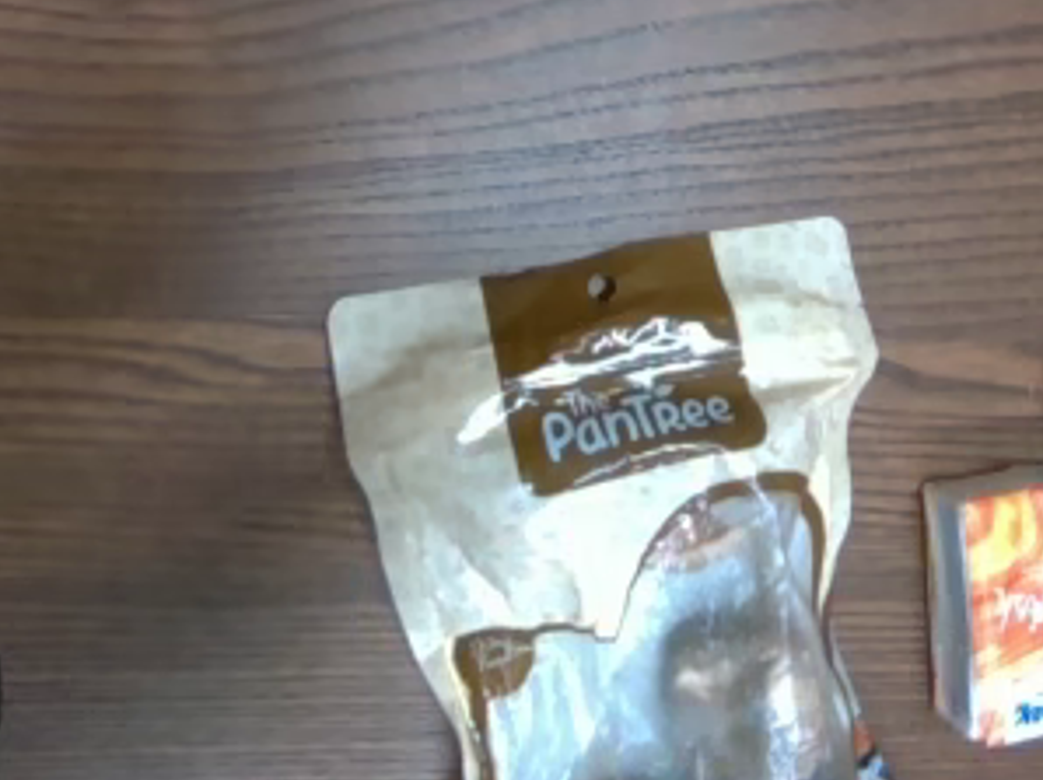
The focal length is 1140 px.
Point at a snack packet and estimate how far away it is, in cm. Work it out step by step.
Position in the image: (593, 400)
Endpoints: (401, 617), (835, 563)
Apparent size = sqrt((835 - 401)^2 + (617 - 563)^2) = 437 px
True size ≈ 12.8 cm
Depth = focal length * true size / apparent size = 1140 * 12.8 / 437 = 33.4 cm
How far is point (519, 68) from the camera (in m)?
0.323
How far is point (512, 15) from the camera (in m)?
0.323
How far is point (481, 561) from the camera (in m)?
0.309
